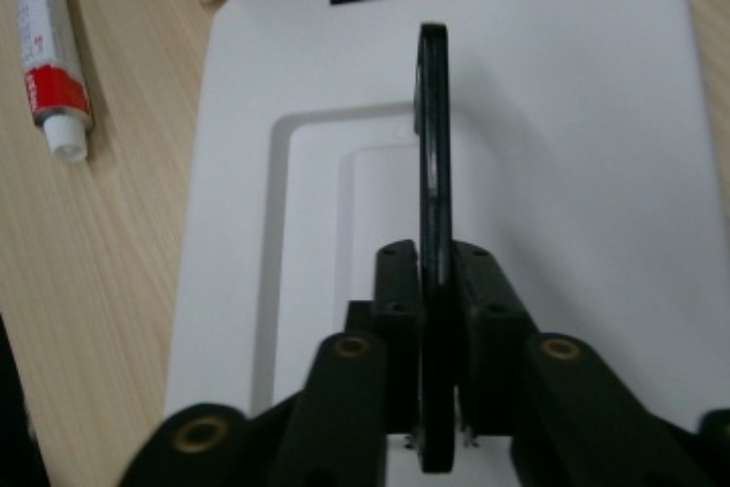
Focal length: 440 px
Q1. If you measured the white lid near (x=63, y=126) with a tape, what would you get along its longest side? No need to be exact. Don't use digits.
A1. two centimetres

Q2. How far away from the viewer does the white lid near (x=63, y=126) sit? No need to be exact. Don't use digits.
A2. nineteen centimetres

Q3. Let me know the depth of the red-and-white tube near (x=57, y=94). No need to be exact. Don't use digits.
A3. twenty centimetres

